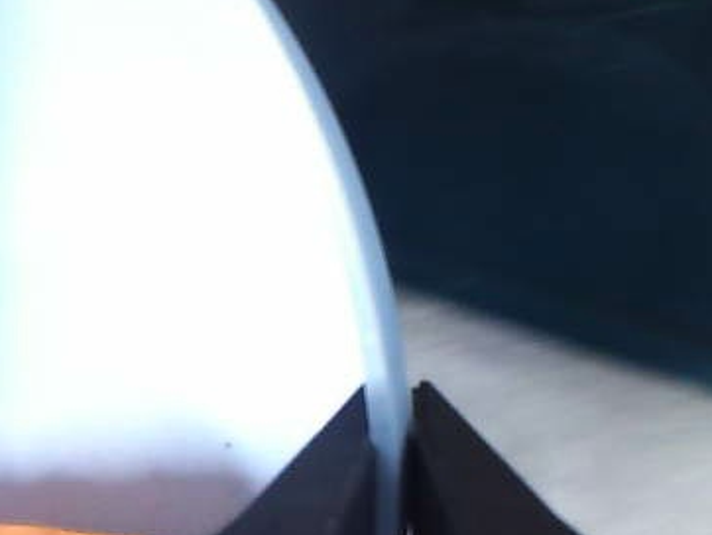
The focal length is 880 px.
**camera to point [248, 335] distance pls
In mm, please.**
I'd estimate 152 mm.

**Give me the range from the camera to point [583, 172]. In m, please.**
The depth is 0.21 m.

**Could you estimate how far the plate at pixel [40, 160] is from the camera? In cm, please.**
Roughly 18 cm from the viewpoint.

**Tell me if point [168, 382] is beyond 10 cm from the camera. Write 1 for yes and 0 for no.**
1

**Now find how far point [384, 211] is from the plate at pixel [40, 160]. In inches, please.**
Straight line: 4 in.

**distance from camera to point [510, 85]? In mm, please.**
The depth is 222 mm.

